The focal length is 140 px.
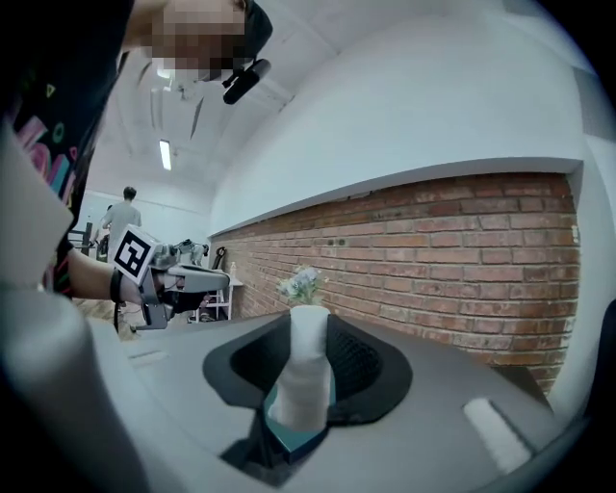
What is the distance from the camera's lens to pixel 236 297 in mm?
1779

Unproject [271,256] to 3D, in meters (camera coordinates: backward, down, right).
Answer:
(-1.229, 0.095, -0.319)

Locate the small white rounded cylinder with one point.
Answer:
(306, 370)

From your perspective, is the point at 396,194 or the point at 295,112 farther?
the point at 295,112

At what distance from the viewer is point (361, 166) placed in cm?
54.7

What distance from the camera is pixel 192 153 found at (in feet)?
8.853

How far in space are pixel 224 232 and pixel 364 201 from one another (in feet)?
9.485

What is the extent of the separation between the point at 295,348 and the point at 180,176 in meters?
5.880

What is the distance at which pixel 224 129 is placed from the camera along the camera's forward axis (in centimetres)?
216.1

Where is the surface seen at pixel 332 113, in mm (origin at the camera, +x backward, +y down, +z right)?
(-708, -817, 145)

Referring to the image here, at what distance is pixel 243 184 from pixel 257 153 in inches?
16.76

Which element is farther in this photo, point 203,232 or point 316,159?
point 203,232

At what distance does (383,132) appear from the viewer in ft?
1.572

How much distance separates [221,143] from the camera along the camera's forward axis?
2.530 m

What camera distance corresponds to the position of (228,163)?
10.573 feet

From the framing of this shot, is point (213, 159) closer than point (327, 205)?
No

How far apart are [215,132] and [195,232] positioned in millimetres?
3282

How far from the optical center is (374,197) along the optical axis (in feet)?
2.081
